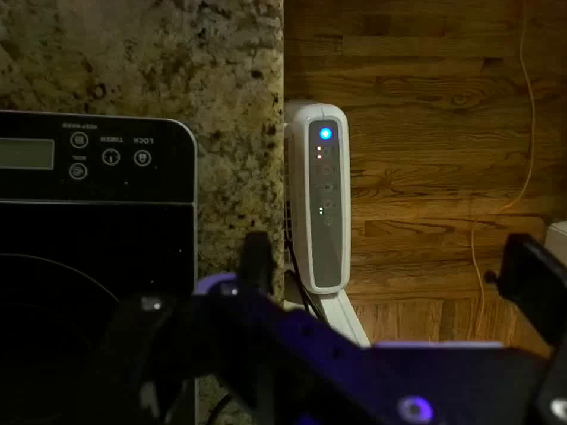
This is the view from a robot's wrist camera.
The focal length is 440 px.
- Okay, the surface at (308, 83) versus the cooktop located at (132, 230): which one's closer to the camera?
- The cooktop located at (132, 230).
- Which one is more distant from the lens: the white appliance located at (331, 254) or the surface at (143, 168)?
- The white appliance located at (331, 254).
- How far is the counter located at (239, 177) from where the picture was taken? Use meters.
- 0.421m.
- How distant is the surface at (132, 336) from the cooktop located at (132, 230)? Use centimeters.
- 30.8cm.
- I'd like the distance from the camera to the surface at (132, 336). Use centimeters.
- 9.8cm.
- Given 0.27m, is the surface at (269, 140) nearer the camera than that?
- No.
